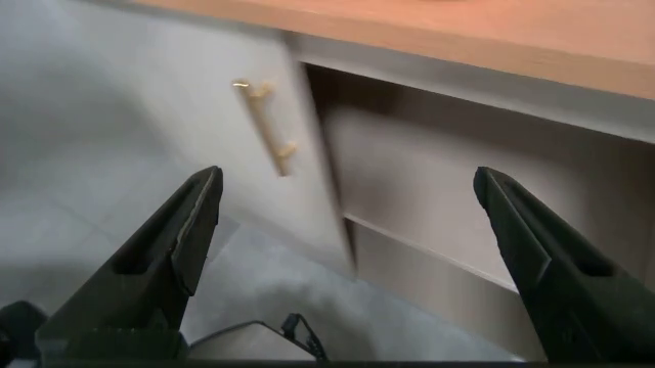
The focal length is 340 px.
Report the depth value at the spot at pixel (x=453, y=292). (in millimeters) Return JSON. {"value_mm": 703}
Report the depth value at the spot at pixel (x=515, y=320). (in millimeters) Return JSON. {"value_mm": 650}
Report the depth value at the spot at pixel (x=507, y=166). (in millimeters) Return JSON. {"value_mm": 568}
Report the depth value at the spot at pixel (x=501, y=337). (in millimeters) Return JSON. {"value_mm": 643}
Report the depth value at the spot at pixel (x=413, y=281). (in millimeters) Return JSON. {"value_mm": 731}
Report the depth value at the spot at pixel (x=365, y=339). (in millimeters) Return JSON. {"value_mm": 791}
